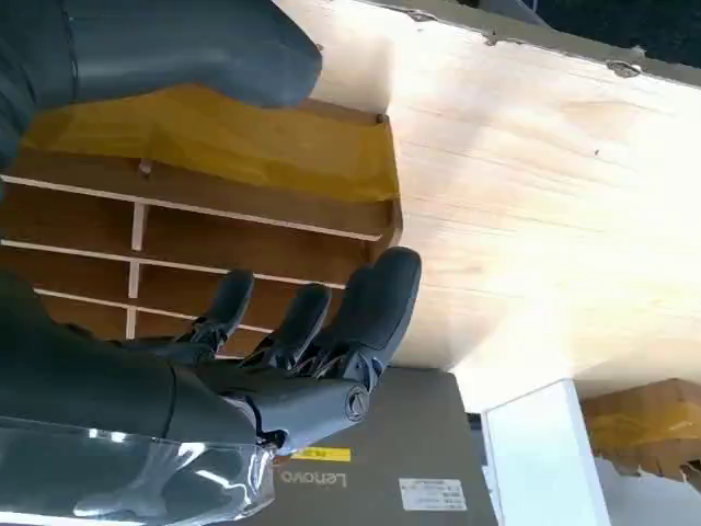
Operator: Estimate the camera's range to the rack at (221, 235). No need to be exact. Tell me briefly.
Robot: The depth is 21 centimetres.
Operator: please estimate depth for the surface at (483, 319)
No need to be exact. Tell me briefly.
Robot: About 44 centimetres.
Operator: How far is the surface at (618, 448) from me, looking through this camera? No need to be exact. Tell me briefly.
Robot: The surface at (618, 448) sits about 64 centimetres away.
